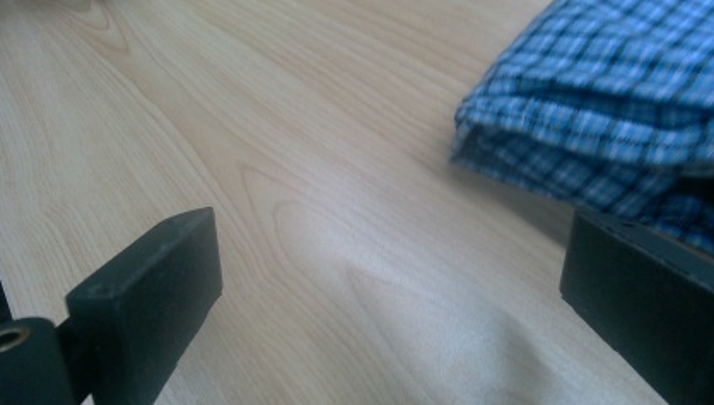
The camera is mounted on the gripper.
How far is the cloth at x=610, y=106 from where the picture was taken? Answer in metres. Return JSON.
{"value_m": 0.114}
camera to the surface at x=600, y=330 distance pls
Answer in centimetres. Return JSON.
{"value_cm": 8.1}
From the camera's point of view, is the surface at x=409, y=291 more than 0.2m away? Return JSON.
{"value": false}
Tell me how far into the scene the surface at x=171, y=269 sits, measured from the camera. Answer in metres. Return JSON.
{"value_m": 0.071}
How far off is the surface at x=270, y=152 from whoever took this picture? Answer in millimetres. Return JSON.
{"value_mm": 171}
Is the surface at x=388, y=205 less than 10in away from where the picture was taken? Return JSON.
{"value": true}
